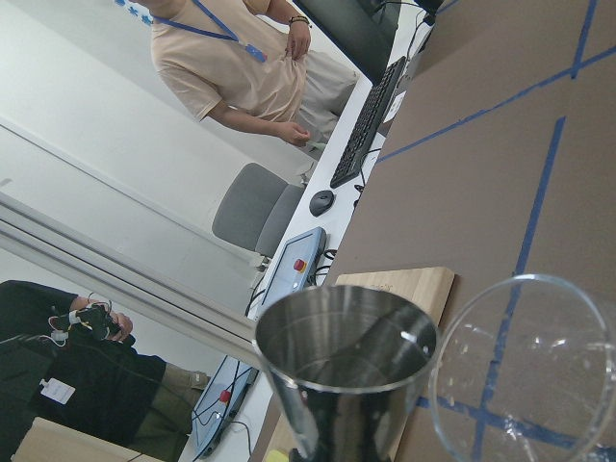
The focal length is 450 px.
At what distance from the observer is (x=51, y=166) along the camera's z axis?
7.750ft

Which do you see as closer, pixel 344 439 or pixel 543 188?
pixel 344 439

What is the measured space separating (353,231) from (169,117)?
2187 millimetres

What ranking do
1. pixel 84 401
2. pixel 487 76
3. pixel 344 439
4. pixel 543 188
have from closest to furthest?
pixel 344 439 < pixel 543 188 < pixel 487 76 < pixel 84 401

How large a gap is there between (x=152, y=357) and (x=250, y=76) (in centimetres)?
106.6

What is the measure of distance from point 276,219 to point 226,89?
2.633 ft

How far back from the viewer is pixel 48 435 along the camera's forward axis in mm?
1082

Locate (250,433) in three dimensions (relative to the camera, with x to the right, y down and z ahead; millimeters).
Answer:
(-124, 430, 961)

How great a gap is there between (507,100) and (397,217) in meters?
0.213

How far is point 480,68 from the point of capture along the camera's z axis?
682 millimetres

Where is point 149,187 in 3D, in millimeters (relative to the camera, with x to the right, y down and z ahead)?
(-900, -263, 2540)

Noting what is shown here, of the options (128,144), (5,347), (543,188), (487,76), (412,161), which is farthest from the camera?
(128,144)

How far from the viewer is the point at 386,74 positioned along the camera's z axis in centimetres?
135.9

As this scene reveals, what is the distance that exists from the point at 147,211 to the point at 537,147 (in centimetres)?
233.6

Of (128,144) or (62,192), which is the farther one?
(128,144)

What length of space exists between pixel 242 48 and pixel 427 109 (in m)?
0.956

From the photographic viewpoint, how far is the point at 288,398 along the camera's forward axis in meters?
0.188

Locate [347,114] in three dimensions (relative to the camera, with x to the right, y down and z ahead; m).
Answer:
(0.140, -0.424, 1.586)

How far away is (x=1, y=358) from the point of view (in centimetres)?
106.1

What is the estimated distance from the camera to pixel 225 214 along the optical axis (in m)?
2.234

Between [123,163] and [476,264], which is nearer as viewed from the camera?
[476,264]

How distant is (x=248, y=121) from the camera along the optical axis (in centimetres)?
161.2

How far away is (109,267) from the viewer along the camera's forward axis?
0.605m
